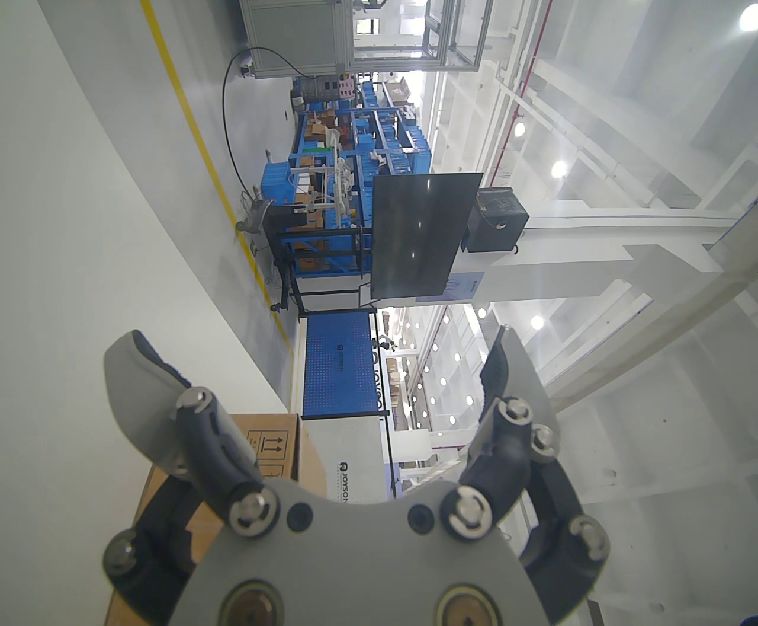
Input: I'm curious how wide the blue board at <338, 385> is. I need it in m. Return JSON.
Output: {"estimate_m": 0.85}
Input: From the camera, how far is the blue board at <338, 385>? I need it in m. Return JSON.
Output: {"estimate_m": 3.45}
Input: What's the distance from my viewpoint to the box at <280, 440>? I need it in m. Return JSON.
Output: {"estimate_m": 0.31}
